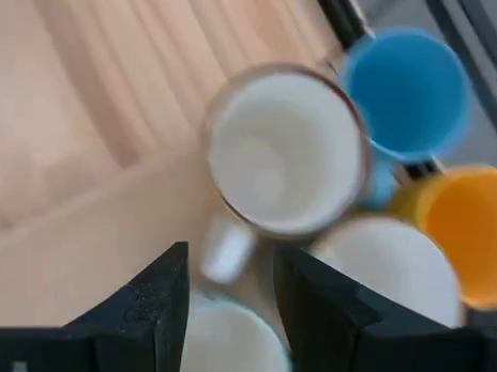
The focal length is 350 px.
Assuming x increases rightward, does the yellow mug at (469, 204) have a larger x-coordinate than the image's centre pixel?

Yes.

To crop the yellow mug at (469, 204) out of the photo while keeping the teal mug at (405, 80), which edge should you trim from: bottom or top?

Bottom.

